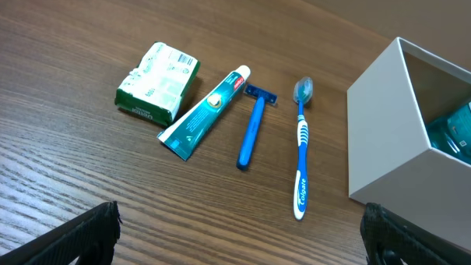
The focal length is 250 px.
The mouthwash bottle is positioned to the gripper's right.
The blue razor @ (265, 97) is positioned to the gripper's right.
In the gripper's forward direction, the gap from the tips to the blue razor @ (265, 97) measures 222 mm.
The forward offset of the mouthwash bottle from the gripper's fingertips along the approach axis is 216 mm.
